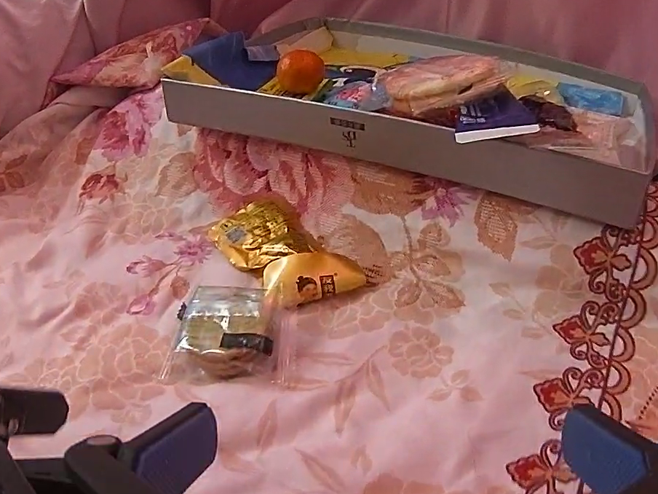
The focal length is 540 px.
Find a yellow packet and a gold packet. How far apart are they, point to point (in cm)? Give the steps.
Yellow packet: pixel (316, 280), depth: about 32.0 cm
Gold packet: pixel (260, 234), depth: about 35.0 cm
Gap across the image: about 5.2 cm
Depth gap = 35.0 - 32.0 = 3.0 cm
Distance = sqrt(gap across the image^2 + depth gap^2) = sqrt(5.2^2 + 3.0^2) = 6.0 cm
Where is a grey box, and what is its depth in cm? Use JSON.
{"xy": [531, 178], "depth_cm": 29.5}
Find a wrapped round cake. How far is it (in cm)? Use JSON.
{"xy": [437, 84], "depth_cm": 29.9}
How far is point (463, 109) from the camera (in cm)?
30.3
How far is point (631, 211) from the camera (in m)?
0.282
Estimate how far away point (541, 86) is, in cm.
47.6
